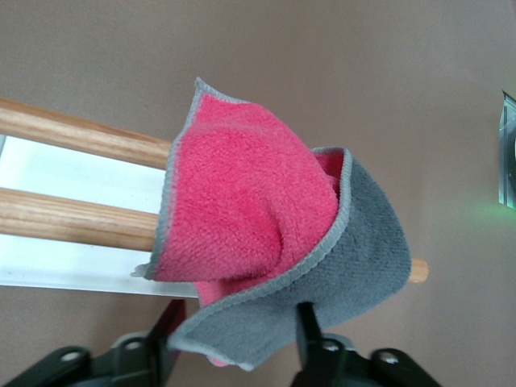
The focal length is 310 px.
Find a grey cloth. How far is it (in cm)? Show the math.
Position in the image: (359, 265)
Edges: (242, 368), (381, 189)
Span in the image = √((381 - 242)² + (368 - 189)²) = 227 px
Actual span ≈ 11.1 cm
Distance = focal length · actual span / span in the image = 310 · 11.1 / 227 = 15.2 cm
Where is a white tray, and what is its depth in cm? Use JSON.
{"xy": [33, 167], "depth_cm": 21.1}
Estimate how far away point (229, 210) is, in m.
0.127
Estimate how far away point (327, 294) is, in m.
0.138
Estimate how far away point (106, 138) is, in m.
0.139
